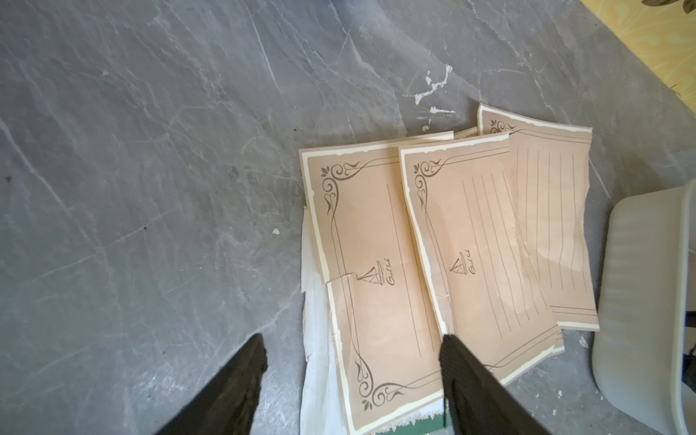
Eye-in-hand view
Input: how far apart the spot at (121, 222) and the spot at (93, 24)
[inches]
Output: 4.6 inches
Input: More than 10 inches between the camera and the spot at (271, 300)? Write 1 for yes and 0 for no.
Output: 0
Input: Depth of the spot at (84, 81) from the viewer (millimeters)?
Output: 145 millimeters
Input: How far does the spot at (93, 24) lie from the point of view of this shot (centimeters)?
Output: 14.9 centimeters
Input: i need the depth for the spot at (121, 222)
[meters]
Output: 0.144 meters
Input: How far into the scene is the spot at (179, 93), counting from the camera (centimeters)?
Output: 16.0 centimeters
